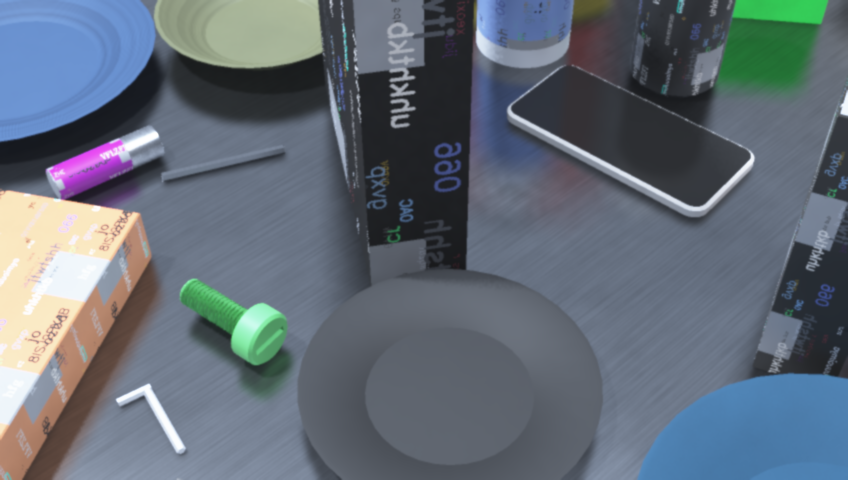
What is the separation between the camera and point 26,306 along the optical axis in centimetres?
55.2

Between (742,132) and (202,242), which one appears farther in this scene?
(742,132)

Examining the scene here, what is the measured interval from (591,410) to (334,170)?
241mm

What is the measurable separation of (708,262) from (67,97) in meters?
0.436

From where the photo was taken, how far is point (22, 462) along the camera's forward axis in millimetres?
519

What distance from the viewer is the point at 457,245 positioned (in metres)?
0.592

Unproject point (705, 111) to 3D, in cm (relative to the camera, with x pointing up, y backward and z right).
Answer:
(8.6, -71.8, 18.9)

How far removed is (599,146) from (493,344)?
0.174 meters

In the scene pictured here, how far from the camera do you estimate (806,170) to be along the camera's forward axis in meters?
0.676

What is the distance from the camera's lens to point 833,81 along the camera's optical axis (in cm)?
74.0

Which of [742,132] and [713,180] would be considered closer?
[713,180]

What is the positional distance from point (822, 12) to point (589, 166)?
243mm

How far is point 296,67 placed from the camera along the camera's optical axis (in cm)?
75.7

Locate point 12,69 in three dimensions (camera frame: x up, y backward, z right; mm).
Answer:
(120, -751, -289)

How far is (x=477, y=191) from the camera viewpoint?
0.665 metres

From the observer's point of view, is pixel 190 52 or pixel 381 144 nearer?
pixel 381 144

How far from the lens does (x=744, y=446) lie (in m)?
0.521
